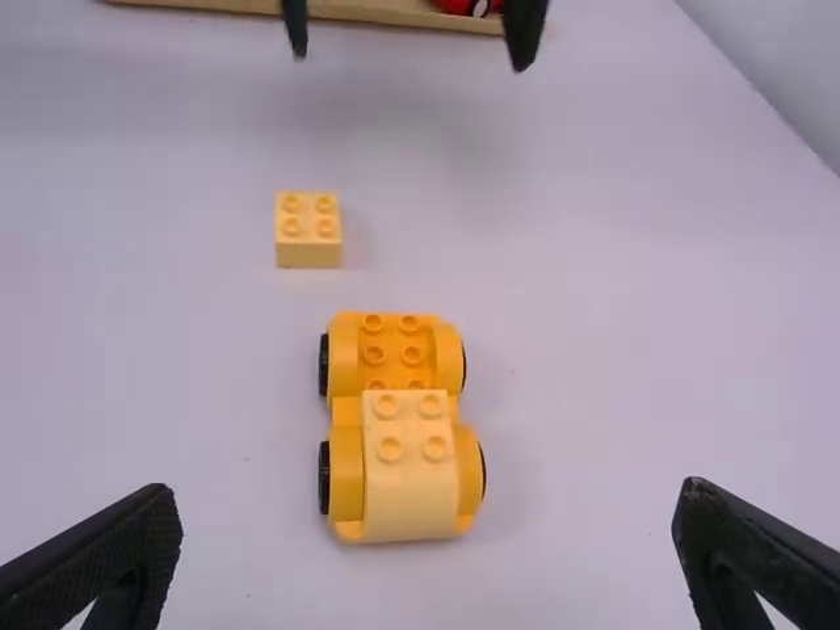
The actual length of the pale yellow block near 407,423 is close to 51 mm.
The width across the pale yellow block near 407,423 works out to 31 mm.
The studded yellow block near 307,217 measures 32 mm across.
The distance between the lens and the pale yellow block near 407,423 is 181 mm.
